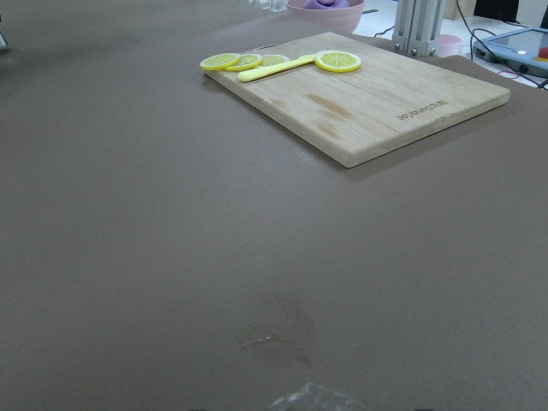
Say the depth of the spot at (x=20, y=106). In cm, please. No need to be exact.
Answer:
About 52cm.
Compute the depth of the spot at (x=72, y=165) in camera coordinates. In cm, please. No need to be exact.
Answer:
Close to 39cm.
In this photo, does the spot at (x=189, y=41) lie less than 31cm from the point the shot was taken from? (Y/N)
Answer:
N
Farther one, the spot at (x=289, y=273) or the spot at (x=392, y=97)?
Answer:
It would be the spot at (x=392, y=97).
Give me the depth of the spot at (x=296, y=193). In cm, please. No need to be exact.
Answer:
About 34cm.
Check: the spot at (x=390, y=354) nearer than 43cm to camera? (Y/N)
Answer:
Y
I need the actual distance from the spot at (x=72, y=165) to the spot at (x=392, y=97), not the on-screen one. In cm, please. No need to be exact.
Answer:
Straight line: 35cm.
